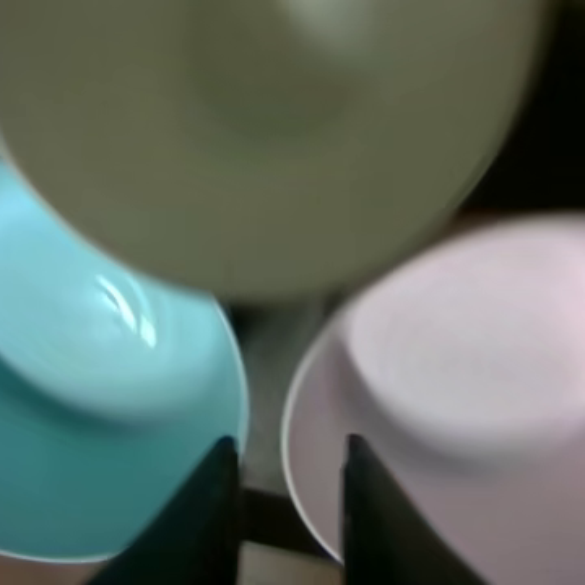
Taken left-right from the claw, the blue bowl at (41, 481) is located 8.2 cm left.
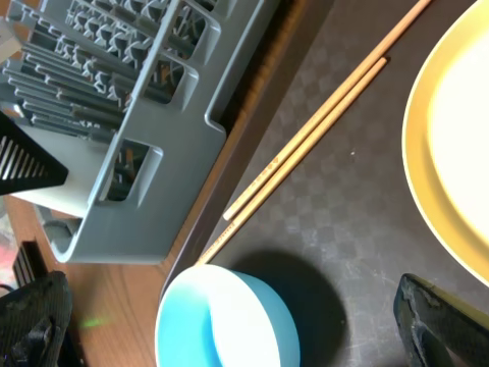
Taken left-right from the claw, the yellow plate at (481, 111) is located 14.0 cm right.
